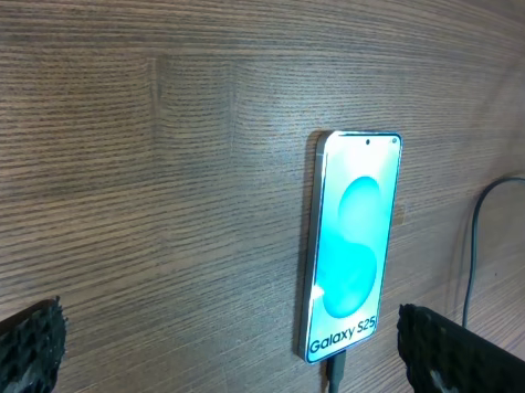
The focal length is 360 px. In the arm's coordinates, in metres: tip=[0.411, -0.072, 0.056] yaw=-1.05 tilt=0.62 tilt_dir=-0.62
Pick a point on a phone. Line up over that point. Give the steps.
Phone: at (356, 170)
Where the gripper would land: (145, 244)
Gap right in the image ≈ 0.123 m
Gap up in the image ≈ 0.025 m
Image right, in the arm's axes = (cos(yaw), sin(yaw)) = (cos(-1.05), sin(-1.05)) = (0.498, -0.867)
Image up, in the arm's axes = (-sin(yaw), cos(yaw)) = (0.867, 0.498)
Move = gap right × image right + gap up × image up = 0.123 × (0.498, -0.867) + 0.025 × (0.867, 0.498) = (0.083, -0.094) m
New position = tip + move = (0.411, -0.072) + (0.083, -0.094) = (0.494, -0.166) m
Length of the move = √(0.083² + (-0.094)²) = 0.125 m
Lined up to begin with (within 0.02 m)? 0.125 ≥ 0.02, so no
